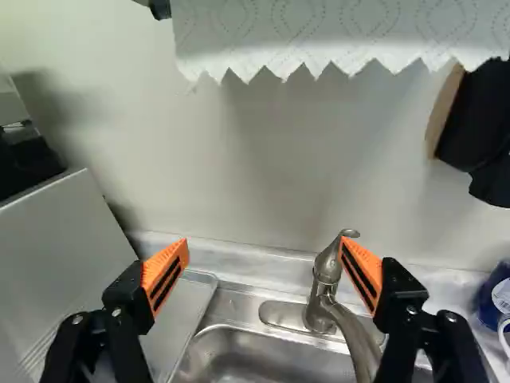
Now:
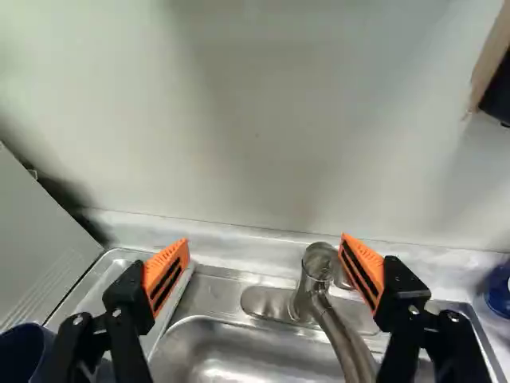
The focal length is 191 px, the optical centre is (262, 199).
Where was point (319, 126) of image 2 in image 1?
[323, 168]
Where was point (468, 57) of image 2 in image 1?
[419, 125]
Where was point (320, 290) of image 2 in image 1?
[328, 294]
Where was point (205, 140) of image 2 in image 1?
[239, 176]
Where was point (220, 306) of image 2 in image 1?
[239, 317]
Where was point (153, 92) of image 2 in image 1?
[208, 144]
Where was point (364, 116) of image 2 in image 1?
[354, 162]
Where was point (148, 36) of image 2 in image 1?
[212, 111]
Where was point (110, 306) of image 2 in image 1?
on the gripper
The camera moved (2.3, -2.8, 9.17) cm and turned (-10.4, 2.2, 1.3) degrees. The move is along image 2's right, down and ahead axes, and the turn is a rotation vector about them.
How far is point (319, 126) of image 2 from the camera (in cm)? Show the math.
Same point in image 1: (323, 168)
Lens distortion: small
Corrected for the turn = (323, 168) rotated by (10.4, -2.2, -1.3) degrees = (317, 130)
Shift in y = 130 − 126 = 4 px, too small to triangulate
Depth ≈ 24.5 cm
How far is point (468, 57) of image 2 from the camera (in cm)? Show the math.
Same point in image 1: (419, 125)
Lens distortion: too large to triangulate
Depth ≈ 17.4 cm
